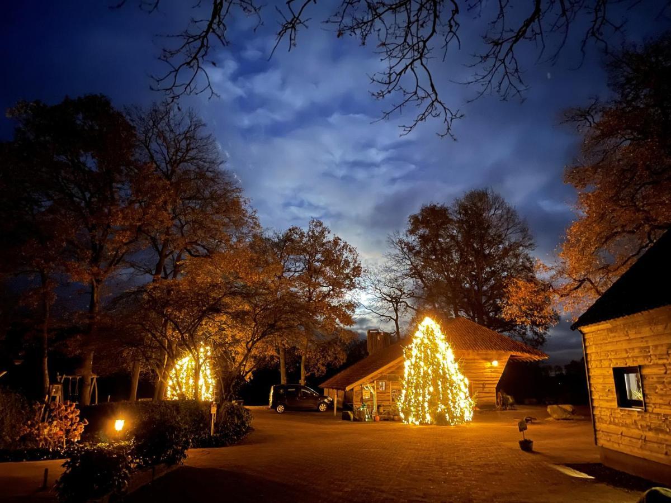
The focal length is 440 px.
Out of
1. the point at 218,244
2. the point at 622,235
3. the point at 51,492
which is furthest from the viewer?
the point at 218,244

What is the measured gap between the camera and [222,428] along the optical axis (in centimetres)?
1570

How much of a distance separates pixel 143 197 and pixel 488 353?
65.7ft

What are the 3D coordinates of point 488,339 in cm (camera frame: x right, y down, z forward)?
(906, 520, 2612)

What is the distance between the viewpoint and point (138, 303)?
17766 mm

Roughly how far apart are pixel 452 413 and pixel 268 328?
879 cm

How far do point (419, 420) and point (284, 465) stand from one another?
10.5 m

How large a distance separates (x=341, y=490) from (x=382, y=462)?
10.1ft

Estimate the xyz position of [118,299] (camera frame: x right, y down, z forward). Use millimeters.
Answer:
(-9063, 2023, 18516)

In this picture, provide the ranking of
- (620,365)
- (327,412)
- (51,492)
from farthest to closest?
(327,412), (620,365), (51,492)

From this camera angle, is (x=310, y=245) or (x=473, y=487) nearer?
(x=473, y=487)

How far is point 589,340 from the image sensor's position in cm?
1112

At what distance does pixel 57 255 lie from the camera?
55.4 feet

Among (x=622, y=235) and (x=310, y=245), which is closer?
(x=622, y=235)

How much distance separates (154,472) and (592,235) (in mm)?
16083

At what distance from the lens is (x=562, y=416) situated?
70.9 ft

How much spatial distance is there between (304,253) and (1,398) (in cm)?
2566

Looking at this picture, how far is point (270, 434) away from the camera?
18094 millimetres

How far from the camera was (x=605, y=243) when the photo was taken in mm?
16469

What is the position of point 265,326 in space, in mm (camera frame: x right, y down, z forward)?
(-2722, 2919, 17312)

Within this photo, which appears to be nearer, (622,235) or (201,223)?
(622,235)

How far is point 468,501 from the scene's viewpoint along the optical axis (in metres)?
7.34

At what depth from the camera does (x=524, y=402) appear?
35562 mm
